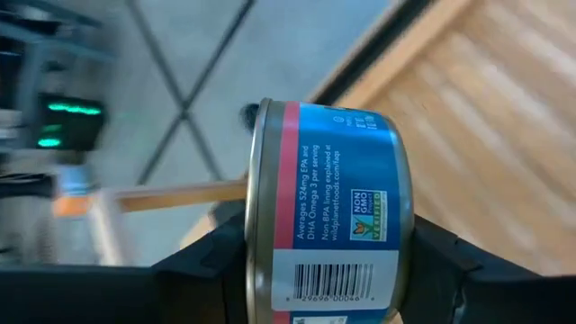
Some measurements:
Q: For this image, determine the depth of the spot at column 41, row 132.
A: It's 257.7 cm away.
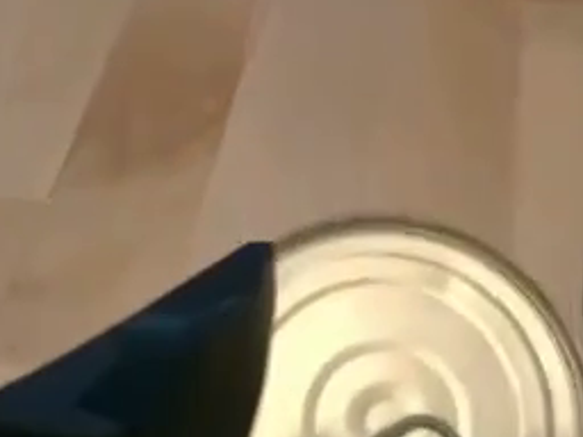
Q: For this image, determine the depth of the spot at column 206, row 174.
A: It's 22.6 cm away.
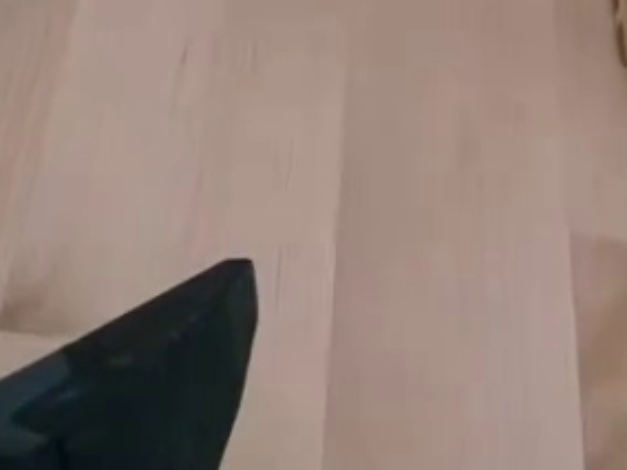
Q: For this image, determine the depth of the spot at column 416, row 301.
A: It's 24.0 cm away.
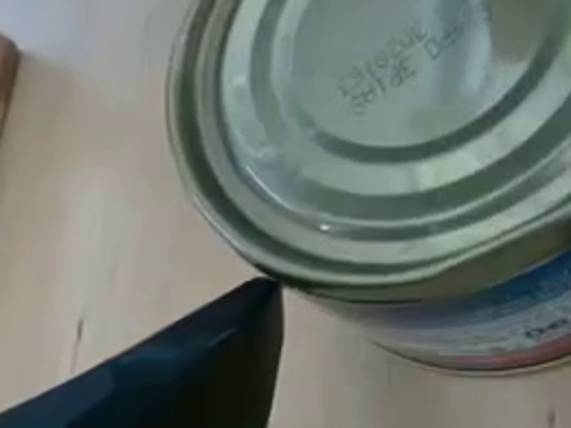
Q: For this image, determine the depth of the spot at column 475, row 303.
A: It's 8.1 cm away.
